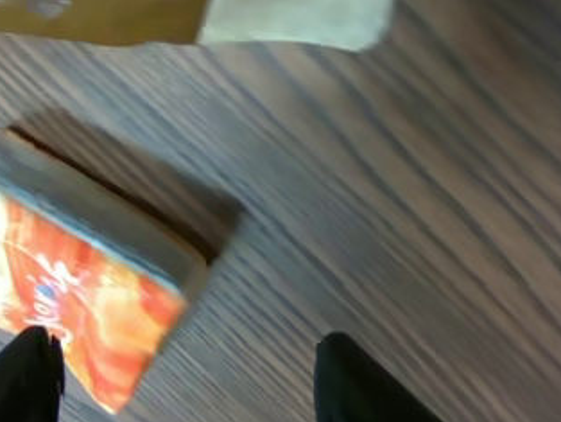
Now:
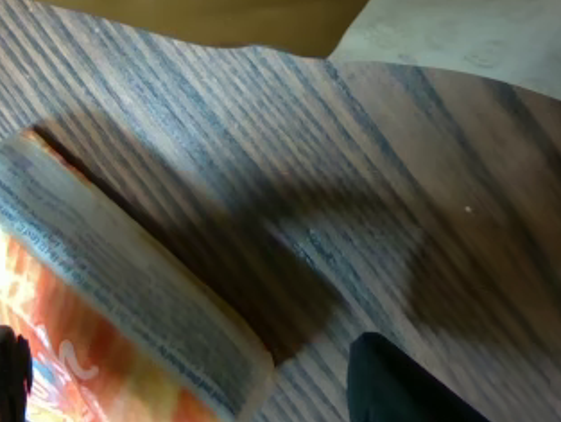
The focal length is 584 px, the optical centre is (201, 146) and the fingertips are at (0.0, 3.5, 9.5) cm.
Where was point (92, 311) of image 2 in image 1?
[73, 236]
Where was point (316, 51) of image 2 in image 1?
[187, 39]
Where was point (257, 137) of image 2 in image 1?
[167, 105]
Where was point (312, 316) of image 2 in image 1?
[227, 223]
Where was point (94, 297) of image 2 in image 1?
[72, 227]
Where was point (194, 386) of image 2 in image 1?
[149, 274]
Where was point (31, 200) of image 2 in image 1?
[17, 173]
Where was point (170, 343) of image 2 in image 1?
[128, 250]
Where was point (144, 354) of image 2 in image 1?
[111, 257]
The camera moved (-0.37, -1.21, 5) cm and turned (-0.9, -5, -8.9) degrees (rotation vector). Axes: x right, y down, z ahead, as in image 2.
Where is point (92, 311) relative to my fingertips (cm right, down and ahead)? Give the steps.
Same point in image 1: (73, 236)
Lens distortion: small
With the camera's turn undone = (73, 236) rotated by (0.9, 5, 8.9) degrees = (114, 209)
Parallax in y = 209 − 311 = -102 px
Pixels from centre = 209 − 146 = 63 px
Depth = (focal length × move down − pixels from centre × move ahead) / parallax = (584 × (-1.21) − 63 × 5) / (-102) = (-706.64 − 315) / (-102) = -1021.64 / (-102) = 10.0 cm
Right of the camera = (x − centre x) × depth / focal length = (92 − 201) × 10.0 / 584 = -1.9 cm
Down from the camera = (y − centre y) × depth / focal length = (311 − 146) × 10.0 / 584 = 2.8 cm
From the fingertips = (right, down, depth) − fingertips = (-1.9, 2.8, 10.0) − (0.0, 3.5, 9.5) = (-1.9, -0.7, 0.5) cm
Would closing now pinch that exact spot? maybe
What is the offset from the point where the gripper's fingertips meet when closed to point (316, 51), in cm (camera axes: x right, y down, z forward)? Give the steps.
Same point in image 1: (187, 39)
Lens distortion: small
With the camera's turn undone = (187, 39) rotated by (0.9, 5, 8.9) degrees = (255, 32)
Parallax in x = 255 − 316 = -61 px
Pixels from centre = 255 − 201 = 54 px
Depth = (focal length × move right − pixels from centre × move ahead) / parallax = (584 × (-0.37) − 54 × 5) / (-61) = (-216.08 − 270) / (-61) = -486.08 / (-61) = 8.0 cm
Right of the camera = (x − centre x) × depth / focal length = (316 − 201) × 8.0 / 584 = 1.6 cm
Down from the camera = (y − centre y) × depth / focal length = (51 − 146) × 8.0 / 584 = -1.3 cm
From the fingertips = (right, down, depth) − fingertips = (1.6, -1.3, 8.0) − (0.0, 3.5, 9.5) = (1.6, -4.8, -1.5) cm
Would closing now pinch that exact spot? no
